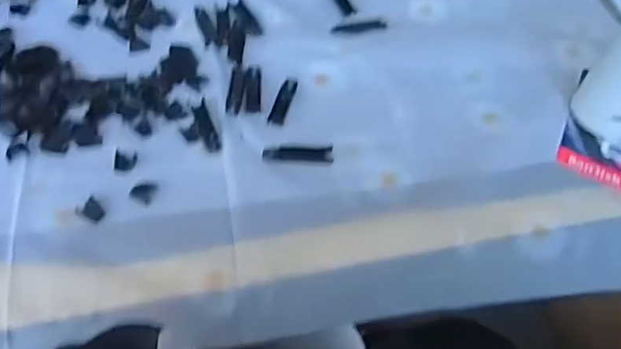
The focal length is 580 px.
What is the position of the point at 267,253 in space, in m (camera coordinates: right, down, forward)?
(-0.038, 0.065, 0.492)

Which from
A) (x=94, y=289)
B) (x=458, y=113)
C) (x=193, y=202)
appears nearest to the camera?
(x=94, y=289)

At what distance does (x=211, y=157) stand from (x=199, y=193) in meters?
0.04

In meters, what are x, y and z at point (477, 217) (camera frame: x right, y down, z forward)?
(0.147, 0.036, 0.534)

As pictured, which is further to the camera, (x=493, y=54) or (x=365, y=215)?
(x=493, y=54)

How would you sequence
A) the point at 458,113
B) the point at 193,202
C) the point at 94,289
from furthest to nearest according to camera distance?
the point at 458,113 → the point at 193,202 → the point at 94,289

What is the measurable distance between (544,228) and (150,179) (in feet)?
1.17

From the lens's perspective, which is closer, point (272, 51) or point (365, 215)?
point (365, 215)

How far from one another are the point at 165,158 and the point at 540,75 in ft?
1.35

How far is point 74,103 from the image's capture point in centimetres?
54.7

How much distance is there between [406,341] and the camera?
57.0cm

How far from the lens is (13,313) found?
441 millimetres

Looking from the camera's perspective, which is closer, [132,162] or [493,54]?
[132,162]

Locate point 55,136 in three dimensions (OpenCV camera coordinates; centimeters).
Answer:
(-24.2, -3.6, 52.8)

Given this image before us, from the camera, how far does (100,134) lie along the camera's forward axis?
538mm

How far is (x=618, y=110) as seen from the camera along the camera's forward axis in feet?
1.87

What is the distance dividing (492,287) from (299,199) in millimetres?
181

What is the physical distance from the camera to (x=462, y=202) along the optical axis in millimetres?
540

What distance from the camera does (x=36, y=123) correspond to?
1.742 feet

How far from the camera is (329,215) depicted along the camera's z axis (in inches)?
20.42

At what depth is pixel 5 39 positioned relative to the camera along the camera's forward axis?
1.917ft

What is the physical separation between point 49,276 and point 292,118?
0.26 m

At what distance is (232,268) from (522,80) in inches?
14.84
